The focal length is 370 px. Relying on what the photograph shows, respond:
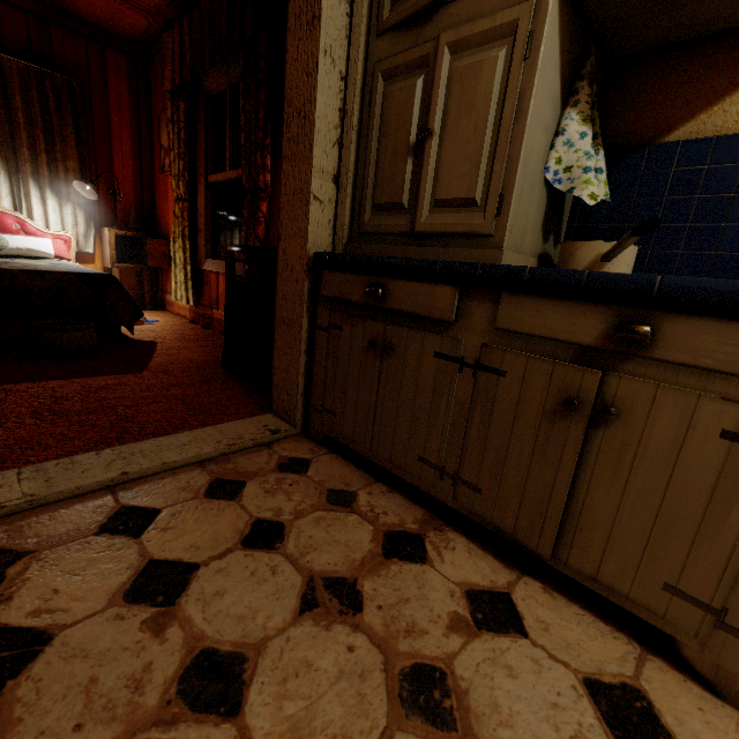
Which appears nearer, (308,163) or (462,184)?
(462,184)

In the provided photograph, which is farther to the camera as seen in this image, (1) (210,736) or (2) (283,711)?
(2) (283,711)

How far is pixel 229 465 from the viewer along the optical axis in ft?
4.56

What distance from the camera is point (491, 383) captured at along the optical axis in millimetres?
1015

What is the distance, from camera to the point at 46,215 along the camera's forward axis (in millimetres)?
3936

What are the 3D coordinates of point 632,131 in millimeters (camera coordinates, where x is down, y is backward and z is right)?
(-815, -1264, 898)

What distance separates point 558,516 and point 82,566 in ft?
3.82

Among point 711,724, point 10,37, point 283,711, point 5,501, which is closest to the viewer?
point 283,711

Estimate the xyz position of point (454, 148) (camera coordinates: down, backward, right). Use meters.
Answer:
(-0.70, -1.17, 0.27)

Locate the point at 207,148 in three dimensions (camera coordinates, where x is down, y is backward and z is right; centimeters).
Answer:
(-208, -347, -153)

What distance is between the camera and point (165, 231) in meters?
4.45

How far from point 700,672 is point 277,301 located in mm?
1716

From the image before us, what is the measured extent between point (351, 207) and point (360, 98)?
0.39 meters

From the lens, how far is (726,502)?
71 centimetres

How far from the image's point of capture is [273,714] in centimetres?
64

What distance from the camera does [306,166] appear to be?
144 cm

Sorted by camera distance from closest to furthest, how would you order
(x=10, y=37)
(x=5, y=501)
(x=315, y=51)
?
1. (x=5, y=501)
2. (x=315, y=51)
3. (x=10, y=37)

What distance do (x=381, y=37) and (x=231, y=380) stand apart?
1.87m

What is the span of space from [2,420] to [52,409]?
172mm

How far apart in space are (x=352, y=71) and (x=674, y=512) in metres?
1.72

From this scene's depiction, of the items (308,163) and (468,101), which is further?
(308,163)

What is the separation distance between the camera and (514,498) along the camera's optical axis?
39.1 inches

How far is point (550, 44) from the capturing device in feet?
3.29
